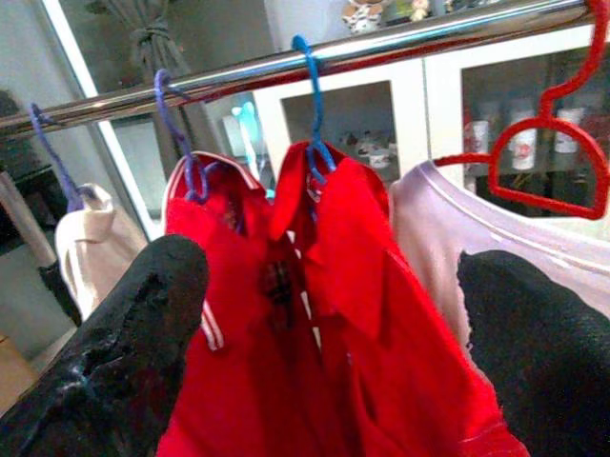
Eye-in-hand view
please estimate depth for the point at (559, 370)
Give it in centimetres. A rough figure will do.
7cm.
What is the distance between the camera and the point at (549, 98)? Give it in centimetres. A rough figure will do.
22cm.
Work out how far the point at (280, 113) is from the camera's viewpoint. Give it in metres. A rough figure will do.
0.83m.
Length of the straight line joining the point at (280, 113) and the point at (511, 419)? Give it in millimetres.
803mm.
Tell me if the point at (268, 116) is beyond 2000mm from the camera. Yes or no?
No.
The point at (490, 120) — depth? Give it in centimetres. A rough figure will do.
78cm.
